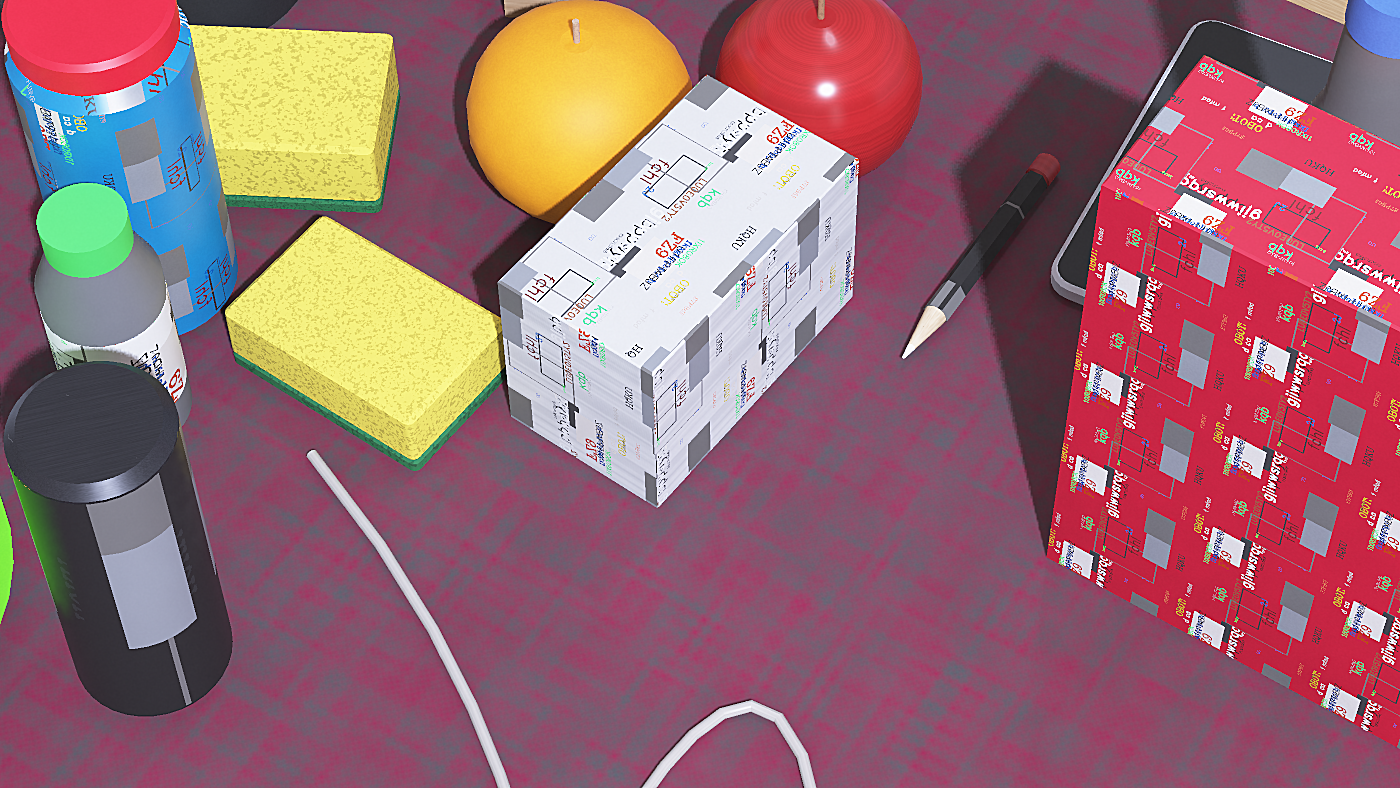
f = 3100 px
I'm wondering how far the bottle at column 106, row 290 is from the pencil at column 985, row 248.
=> 32.0 centimetres
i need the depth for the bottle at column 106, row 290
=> 103.1 centimetres
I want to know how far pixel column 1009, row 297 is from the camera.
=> 113.3 centimetres
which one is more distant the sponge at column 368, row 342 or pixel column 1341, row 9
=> pixel column 1341, row 9
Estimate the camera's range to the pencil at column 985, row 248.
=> 113.5 centimetres
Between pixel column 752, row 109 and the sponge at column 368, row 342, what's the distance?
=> 15.7 centimetres
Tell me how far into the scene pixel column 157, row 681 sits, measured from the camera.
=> 101.1 centimetres
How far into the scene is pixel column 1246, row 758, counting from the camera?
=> 101.9 centimetres
